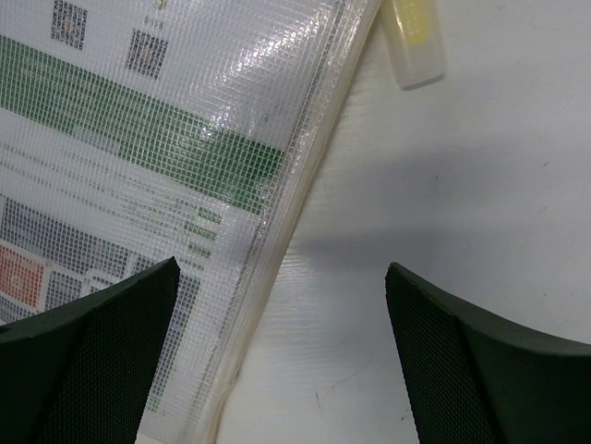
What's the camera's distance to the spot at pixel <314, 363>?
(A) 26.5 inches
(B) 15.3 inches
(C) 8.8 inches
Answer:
C
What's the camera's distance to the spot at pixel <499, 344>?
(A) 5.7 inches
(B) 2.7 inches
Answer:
B
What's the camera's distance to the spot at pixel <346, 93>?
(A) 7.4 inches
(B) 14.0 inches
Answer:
A
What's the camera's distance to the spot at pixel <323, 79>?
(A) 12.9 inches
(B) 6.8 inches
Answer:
B
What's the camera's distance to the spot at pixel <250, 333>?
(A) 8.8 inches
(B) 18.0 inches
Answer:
A
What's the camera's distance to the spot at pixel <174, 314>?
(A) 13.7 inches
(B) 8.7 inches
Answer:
B
